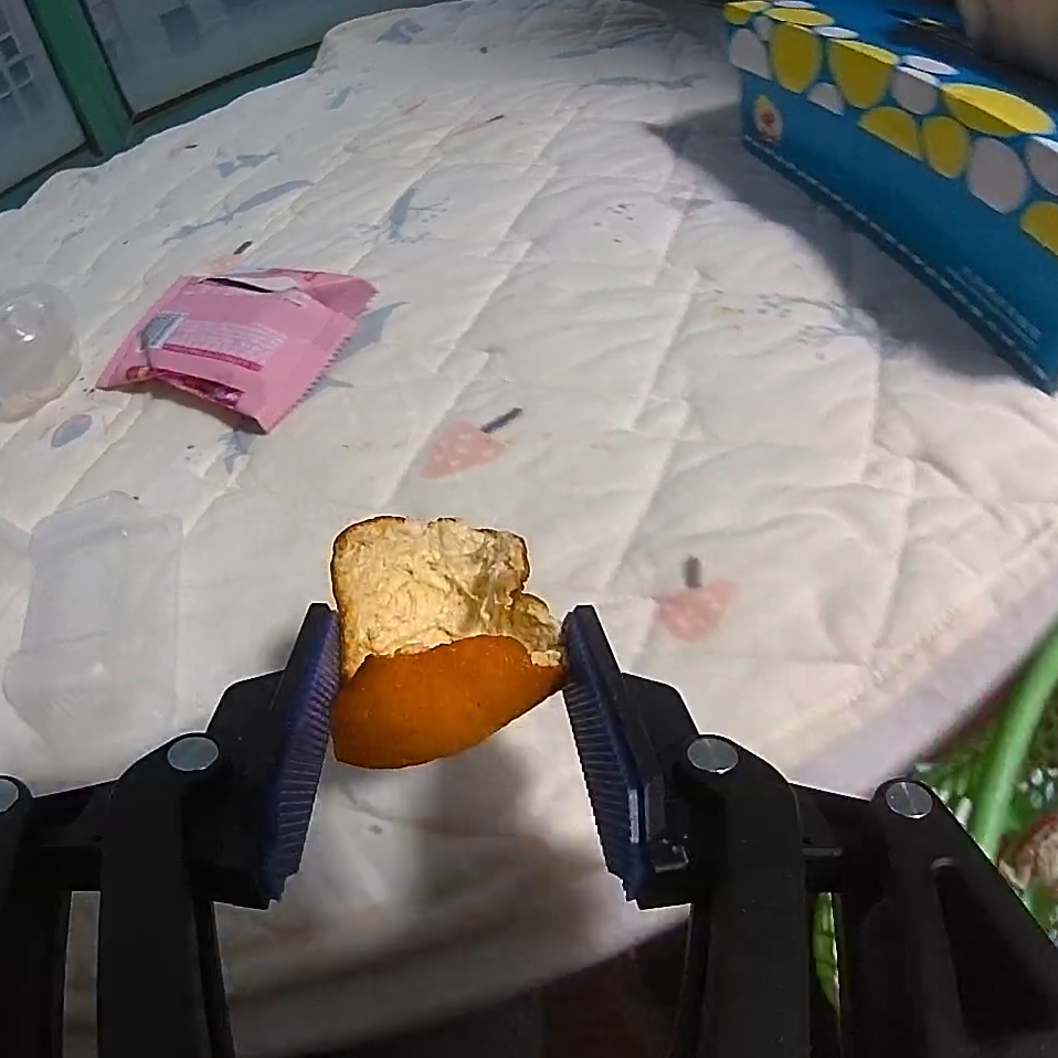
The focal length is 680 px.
Operator: Which side of the bread at (x=435, y=656) needs a block so the pink wrapper at (x=242, y=341) can't slide sideways into it, right or left, from the camera's view?
a. left
b. right
Robot: a
Operator: Which horizontal direction in the camera image points from the pink wrapper at (x=242, y=341) toward the bread at (x=435, y=656): left or right?
a. right
b. left
Robot: a
Operator: To get the bread at (x=435, y=656) sharp after focusing on the pink wrapper at (x=242, y=341), would the focus have to move closer in?
a. yes
b. no
Robot: a
